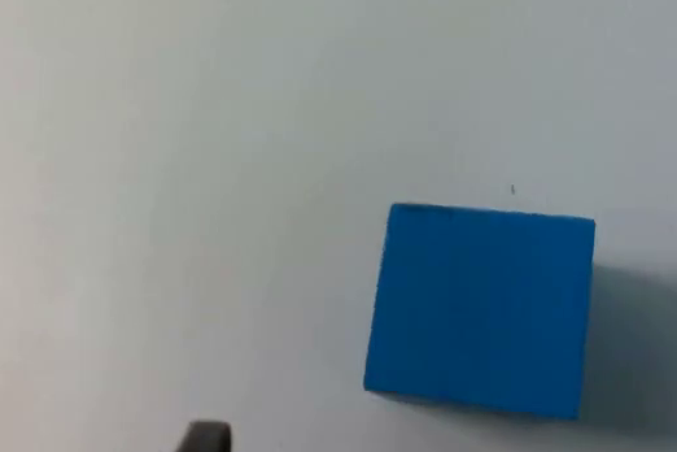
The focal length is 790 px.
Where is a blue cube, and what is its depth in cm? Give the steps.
Pixel: (479, 324)
Endpoints: (376, 293), (586, 320)
Size in the image = sqrt((586 - 376)^2 + (320 - 293)^2) = 212 px
True size: about 4.8 cm
Depth = focal length * true size / size in the image = 790 * 4.8 / 212 = 17.9 cm
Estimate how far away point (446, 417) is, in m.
0.235
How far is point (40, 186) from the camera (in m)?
0.283
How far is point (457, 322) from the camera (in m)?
0.189
